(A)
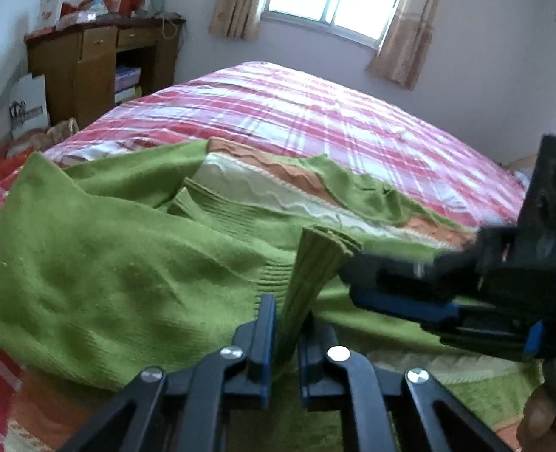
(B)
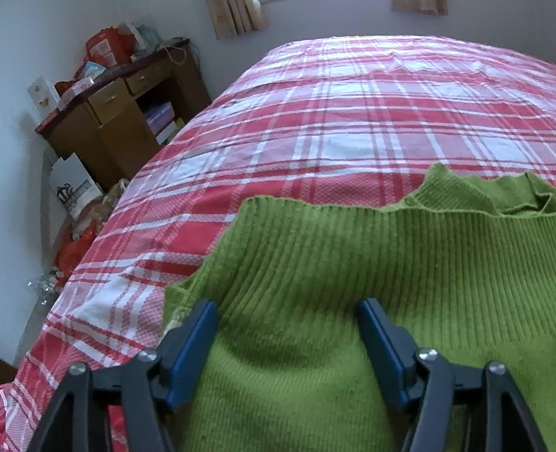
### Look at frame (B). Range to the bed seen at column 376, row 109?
0.269 m

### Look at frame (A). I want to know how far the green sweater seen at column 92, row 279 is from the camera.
0.116 m

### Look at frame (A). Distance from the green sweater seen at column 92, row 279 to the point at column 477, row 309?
0.200 m

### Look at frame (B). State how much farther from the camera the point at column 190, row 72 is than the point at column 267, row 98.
1.208 m

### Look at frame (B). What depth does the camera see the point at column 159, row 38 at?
1.497 m

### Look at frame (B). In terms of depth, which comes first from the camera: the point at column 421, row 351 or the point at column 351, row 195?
The point at column 421, row 351

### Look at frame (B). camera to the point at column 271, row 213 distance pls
0.127 m

